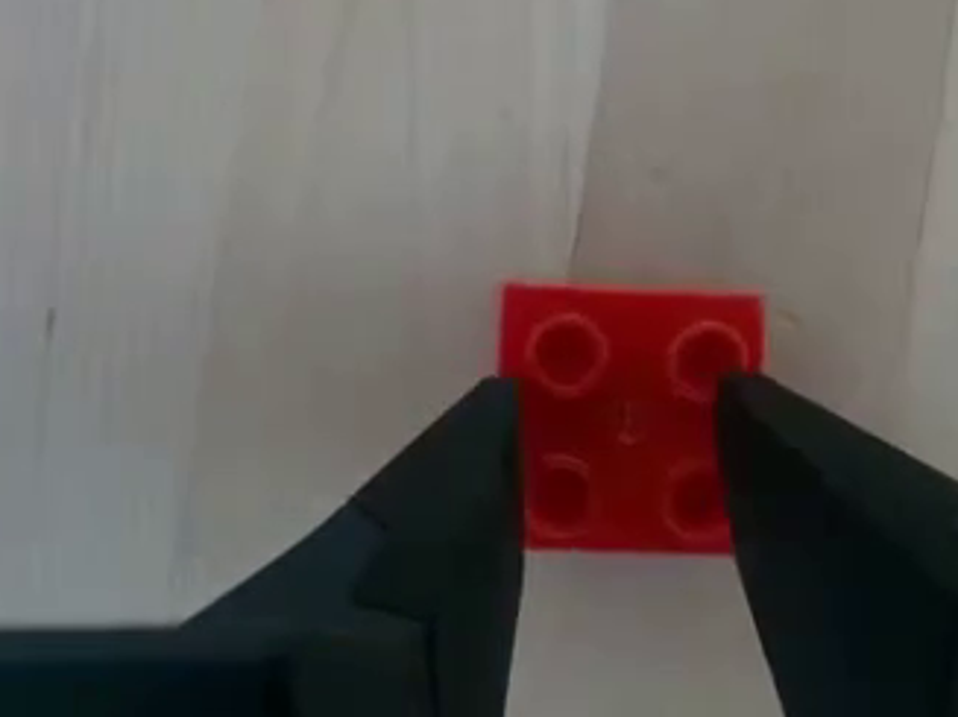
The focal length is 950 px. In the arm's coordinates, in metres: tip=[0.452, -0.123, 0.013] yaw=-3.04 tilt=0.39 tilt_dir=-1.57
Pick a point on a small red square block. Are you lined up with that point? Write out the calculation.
Small red square block: at (616, 358)
Where the gripper would land: (622, 427)
Gap right in the image ≈ -0.001 m
Gap up in the image ≈ 0.008 m
Image right, in the arm's axes = (cos(yaw), sin(yaw)) = (cos(-3.04), sin(-3.04)) = (-0.995, -0.101)
Image up, in the arm's axes = (-sin(yaw), cos(yaw)) = (0.101, -0.995)
Move = gap right × image right + gap up × image up = -0.001 × (-0.995, -0.101) + 0.008 × (0.101, -0.995) = (0.002, -0.008) m
New position = tip + move = (0.452, -0.123) + (0.002, -0.008) = (0.454, -0.131) m
Length of the move = √(0.002² + (-0.008)²) = 0.008 m
Lined up (within 0.02 m)? 0.008 < 0.02, so yes
